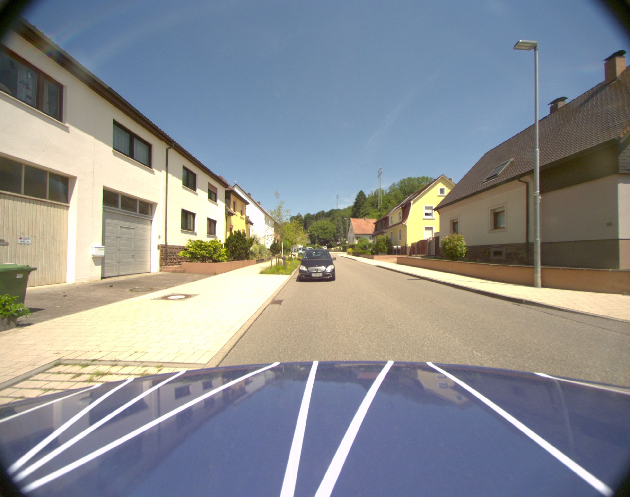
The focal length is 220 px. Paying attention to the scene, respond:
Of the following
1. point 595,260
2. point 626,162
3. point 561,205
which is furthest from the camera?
point 561,205

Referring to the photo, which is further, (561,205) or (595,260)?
(561,205)

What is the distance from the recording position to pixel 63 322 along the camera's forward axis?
473 cm

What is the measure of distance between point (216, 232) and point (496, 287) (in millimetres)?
18520

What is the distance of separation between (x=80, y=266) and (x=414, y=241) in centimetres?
2847

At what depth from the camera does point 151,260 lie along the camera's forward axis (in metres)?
11.4

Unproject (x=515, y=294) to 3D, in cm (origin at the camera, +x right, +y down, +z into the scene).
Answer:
(641, 139, 712)

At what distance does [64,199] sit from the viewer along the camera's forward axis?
315 inches

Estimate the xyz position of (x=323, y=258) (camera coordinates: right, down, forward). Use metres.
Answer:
(0.37, 0.37, 11.80)

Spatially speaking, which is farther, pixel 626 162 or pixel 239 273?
pixel 239 273

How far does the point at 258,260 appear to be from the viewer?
68.1ft

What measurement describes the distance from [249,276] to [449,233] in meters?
16.1

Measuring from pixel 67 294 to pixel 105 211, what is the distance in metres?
3.69

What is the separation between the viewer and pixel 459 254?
1348cm

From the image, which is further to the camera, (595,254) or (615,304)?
(595,254)

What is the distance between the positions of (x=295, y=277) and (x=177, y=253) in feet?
23.5

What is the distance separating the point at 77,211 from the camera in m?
7.67

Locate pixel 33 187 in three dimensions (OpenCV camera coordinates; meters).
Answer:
(-10.21, -2.30, 7.98)

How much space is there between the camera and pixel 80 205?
7.78 meters

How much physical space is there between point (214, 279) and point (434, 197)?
26813 mm

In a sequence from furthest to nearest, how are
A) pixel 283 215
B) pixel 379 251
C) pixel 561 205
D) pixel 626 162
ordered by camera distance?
pixel 379 251, pixel 283 215, pixel 561 205, pixel 626 162

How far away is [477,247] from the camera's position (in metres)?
15.0

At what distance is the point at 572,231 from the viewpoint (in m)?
9.65
